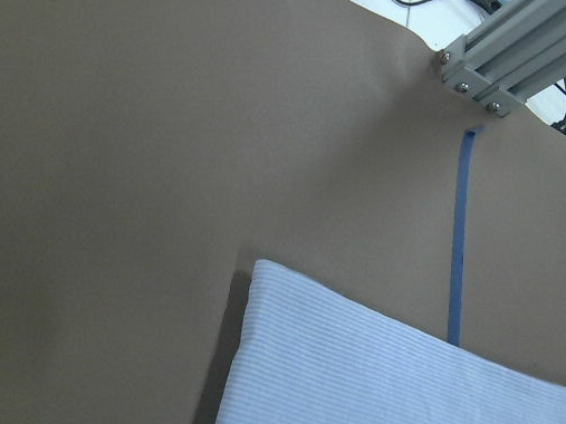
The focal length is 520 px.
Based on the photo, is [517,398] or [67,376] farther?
[517,398]

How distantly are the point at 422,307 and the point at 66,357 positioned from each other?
20.0 centimetres

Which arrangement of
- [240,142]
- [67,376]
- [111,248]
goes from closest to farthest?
[67,376], [111,248], [240,142]

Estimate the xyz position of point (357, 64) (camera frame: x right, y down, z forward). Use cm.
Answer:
(5.1, -10.1, 35.6)

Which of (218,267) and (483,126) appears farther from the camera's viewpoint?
(483,126)

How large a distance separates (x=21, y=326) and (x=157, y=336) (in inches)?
2.19

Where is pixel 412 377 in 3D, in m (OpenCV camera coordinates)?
(0.072, 0.092, 0.287)

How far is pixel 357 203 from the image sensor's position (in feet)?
1.035

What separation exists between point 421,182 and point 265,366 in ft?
0.556

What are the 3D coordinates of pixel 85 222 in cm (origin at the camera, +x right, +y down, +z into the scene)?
(-8.9, 0.5, 23.6)

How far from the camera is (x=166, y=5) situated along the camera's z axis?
297mm

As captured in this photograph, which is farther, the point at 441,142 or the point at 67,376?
the point at 441,142

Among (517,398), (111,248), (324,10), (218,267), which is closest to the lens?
(111,248)

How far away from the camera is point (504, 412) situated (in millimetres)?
311

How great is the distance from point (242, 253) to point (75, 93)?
0.373 ft

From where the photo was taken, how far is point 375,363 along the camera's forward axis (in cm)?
27.9

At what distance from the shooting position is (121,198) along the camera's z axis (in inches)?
9.75

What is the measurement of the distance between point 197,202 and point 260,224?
3.6 cm

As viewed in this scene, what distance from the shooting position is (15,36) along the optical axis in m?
0.249

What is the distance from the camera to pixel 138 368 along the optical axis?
226 mm

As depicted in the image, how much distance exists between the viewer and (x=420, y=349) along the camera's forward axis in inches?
11.73

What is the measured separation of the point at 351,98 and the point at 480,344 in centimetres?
17.8

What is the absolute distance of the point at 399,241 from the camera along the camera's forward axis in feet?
1.053
